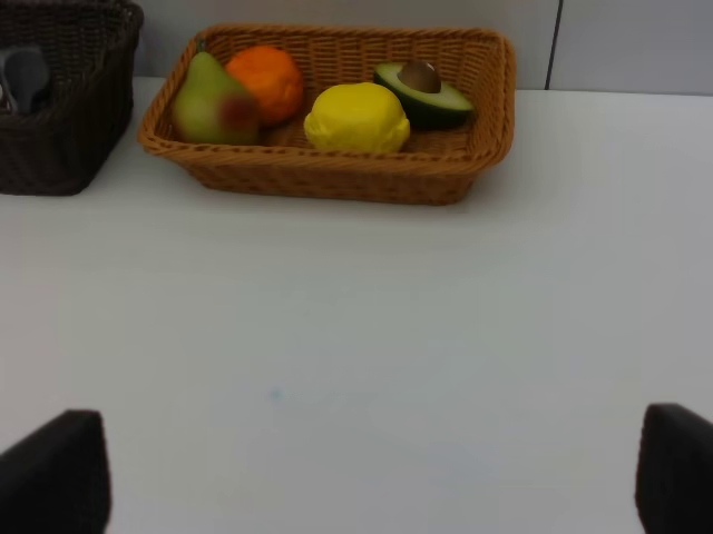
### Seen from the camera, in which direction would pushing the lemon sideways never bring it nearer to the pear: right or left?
Right

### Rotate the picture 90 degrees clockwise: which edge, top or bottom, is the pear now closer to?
Top

